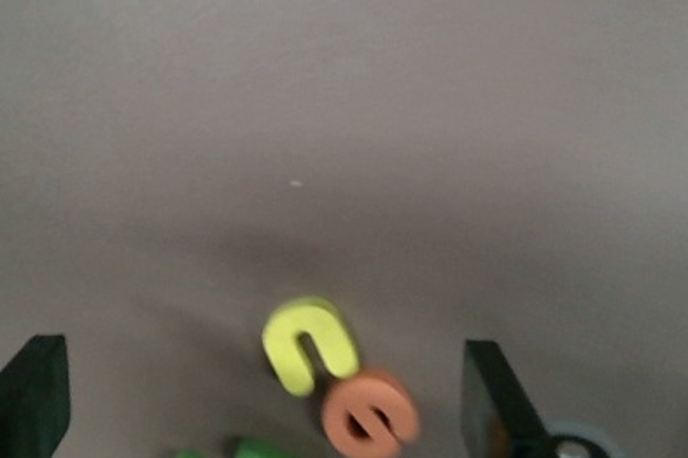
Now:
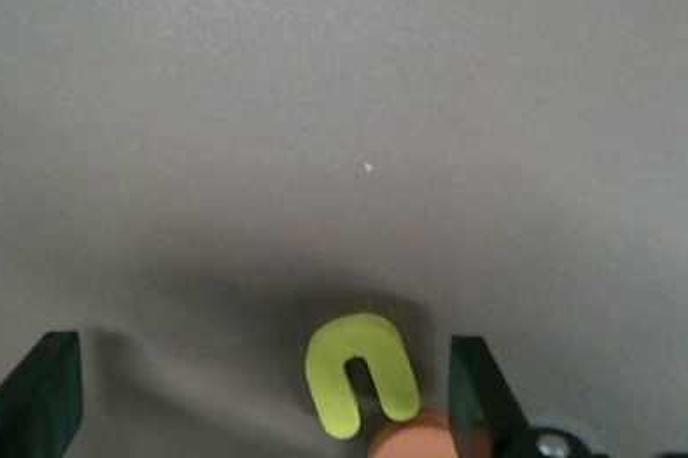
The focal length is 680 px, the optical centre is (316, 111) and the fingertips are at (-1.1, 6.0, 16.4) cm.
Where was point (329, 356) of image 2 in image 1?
[280, 332]
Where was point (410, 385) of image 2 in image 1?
[349, 348]
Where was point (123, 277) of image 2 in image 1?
[115, 289]
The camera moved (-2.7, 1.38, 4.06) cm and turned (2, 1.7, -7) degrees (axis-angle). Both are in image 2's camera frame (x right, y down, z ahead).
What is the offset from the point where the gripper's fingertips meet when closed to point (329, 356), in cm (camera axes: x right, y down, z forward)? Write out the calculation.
In image 1: (280, 332)
Lens distortion: small
With the camera's turn undone = (280, 332) rotated by (-2, -1.7, 7) degrees = (231, 352)
Parallax in x = 231 - 329 = -98 px
Pixels from centre = 231 - 316 = -85 px
Depth = (focal length * move right - pixels from centre * move ahead) / parallax = (680 * (-2.7) - (-85) * 4.06) / (-98) = (-1836 - (-345.1)) / (-98) = -1490.9 / (-98) = 15.2 cm
Right of the camera = (x - centre x) * depth / focal length = (329 - 316) * 15.2 / 680 = 0.3 cm
Down from the camera = (y - centre y) * depth / focal length = (356 - 111) * 15.2 / 680 = 5.5 cm
Offset = (right, down, depth) - fingertips = (0.3, 5.5, 15.2) - (-1.1, 6.0, 16.4) = (1.4, -0.5, -1.2) cm
Between the fingers? yes
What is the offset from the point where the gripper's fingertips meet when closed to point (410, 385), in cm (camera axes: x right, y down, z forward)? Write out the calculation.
In image 1: (349, 348)
Lens distortion: small
With the camera's turn undone = (349, 348) rotated by (-2, -1.7, 7) degrees = (298, 376)
Parallax in x = 298 - 410 = -112 px
Pixels from centre = 298 - 316 = -18 px
Depth = (focal length * move right - pixels from centre * move ahead) / parallax = (680 * (-2.7) - (-18) * 4.06) / (-112) = (-1836 - (-73.08)) / (-112) = -1762.92 / (-112) = 15.7 cm
Right of the camera = (x - centre x) * depth / focal length = (410 - 316) * 15.7 / 680 = 2.2 cm
Down from the camera = (y - centre y) * depth / focal length = (385 - 111) * 15.7 / 680 = 6.3 cm
Offset = (right, down, depth) - fingertips = (2.2, 6.3, 15.7) - (-1.1, 6.0, 16.4) = (3.3, 0.3, -0.7) cm
Between the fingers? maybe
